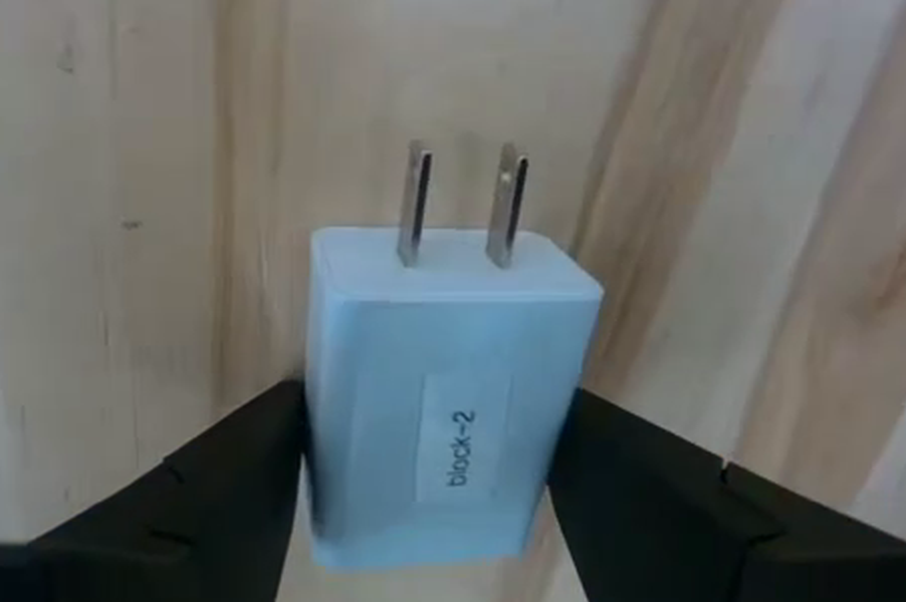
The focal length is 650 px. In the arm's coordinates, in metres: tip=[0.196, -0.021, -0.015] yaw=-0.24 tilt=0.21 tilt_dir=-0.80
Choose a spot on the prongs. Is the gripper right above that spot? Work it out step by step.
Prongs: at (414, 205)
Where the gripper would land: (423, 404)
Error right in the image: about -0.005 m
Error up in the image: about 0.039 m
Image right, in the arm's axes = (cos(yaw), sin(yaw)) = (cos(-0.24), sin(-0.24)) = (0.971, -0.238)
Image up, in the arm's axes = (-sin(yaw), cos(yaw)) = (0.238, 0.971)
Move = error right * image right + error up * image up = -0.005 * (0.971, -0.238) + 0.039 * (0.238, 0.971) = (0.004, 0.039) m
Target = tip + move = (0.196, -0.021) + (0.004, 0.039) = (0.200, 0.018) m
Length of the move = sqrt(0.004^2 + 0.039^2) = 0.039 m
Lined up (within 0.02 m)? 0.039 >= 0.02, so no
